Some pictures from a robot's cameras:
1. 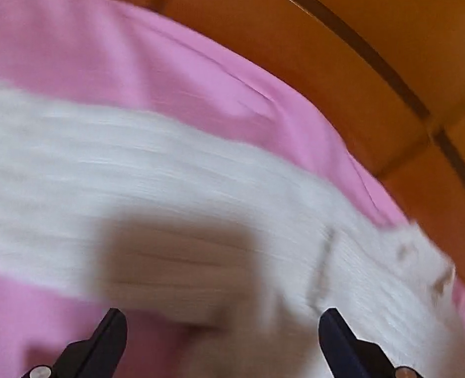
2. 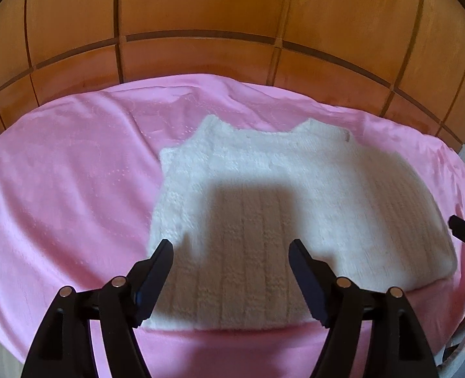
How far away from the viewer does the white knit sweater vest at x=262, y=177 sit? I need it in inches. 8.7
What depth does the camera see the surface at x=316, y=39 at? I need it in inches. 13.4
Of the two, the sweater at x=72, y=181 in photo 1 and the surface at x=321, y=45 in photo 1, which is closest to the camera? sweater at x=72, y=181 in photo 1
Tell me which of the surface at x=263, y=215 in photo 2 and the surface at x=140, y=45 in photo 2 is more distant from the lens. surface at x=140, y=45 in photo 2
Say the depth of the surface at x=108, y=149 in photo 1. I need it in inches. 6.2
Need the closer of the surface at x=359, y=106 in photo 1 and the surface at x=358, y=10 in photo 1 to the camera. surface at x=358, y=10 in photo 1
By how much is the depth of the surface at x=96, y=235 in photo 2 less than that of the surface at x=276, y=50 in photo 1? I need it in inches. 7.7
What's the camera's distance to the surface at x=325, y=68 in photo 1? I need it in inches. 14.1
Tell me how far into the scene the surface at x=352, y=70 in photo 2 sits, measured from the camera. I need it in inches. 15.3
